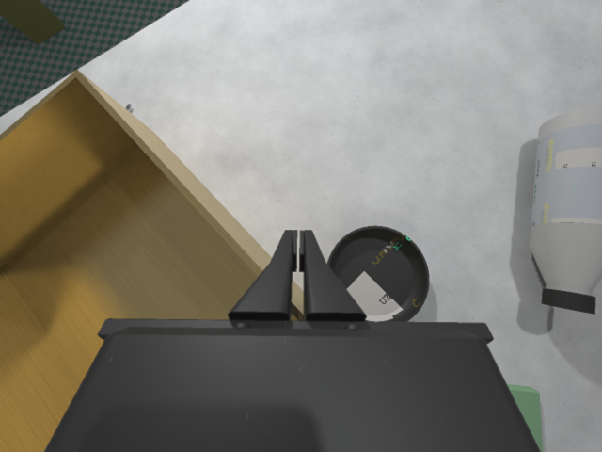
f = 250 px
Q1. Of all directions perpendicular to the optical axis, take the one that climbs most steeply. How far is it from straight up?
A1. about 81 deg

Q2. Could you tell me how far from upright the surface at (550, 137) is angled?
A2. about 9 deg

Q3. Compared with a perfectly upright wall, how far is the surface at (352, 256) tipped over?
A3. about 90 deg

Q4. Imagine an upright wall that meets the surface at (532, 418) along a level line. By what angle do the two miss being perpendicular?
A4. about 0 deg

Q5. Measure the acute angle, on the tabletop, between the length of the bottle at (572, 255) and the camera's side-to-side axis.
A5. about 78 deg

